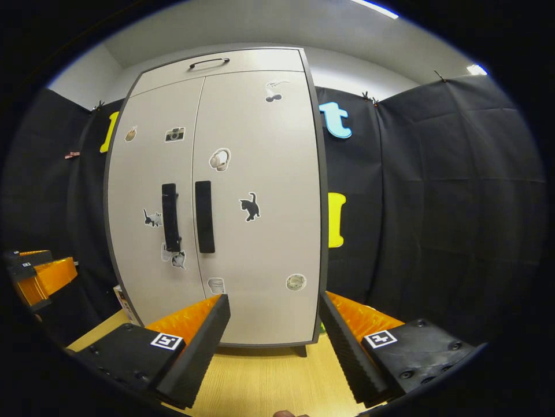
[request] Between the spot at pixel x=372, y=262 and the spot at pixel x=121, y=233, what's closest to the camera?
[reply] spot at pixel x=121, y=233
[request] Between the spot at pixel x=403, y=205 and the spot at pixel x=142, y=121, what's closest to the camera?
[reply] spot at pixel x=142, y=121
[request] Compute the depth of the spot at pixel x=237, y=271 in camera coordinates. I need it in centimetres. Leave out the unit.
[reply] 35.5
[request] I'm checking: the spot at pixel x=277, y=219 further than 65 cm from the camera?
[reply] No.
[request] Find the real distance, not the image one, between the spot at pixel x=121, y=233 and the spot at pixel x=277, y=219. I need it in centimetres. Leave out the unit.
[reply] 40.0
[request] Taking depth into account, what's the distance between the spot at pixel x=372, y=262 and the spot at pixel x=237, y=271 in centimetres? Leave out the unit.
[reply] 87.4
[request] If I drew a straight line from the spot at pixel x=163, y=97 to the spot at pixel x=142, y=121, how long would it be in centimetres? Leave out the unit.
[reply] 8.9
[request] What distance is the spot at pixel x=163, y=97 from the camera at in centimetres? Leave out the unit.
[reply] 32.1
